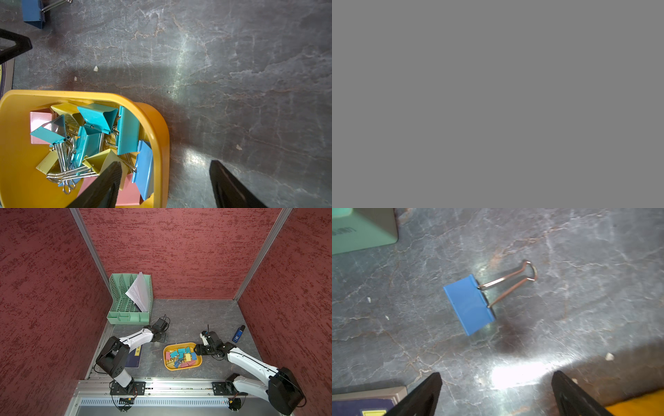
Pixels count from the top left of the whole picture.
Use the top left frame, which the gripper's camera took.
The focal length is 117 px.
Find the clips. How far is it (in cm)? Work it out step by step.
Location: (96, 116)
Edge pixels: (79, 111), (114, 121)
Size in the image = √((114 - 79)² + (121 - 111)²) = 36 px
Real size ≈ 5.0 cm
Depth = focal length · real size / size in the image = 117 · 5.0 / 36 = 16.2 cm
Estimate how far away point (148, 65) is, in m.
0.157
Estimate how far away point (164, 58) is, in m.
0.149
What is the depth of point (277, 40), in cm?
11.1
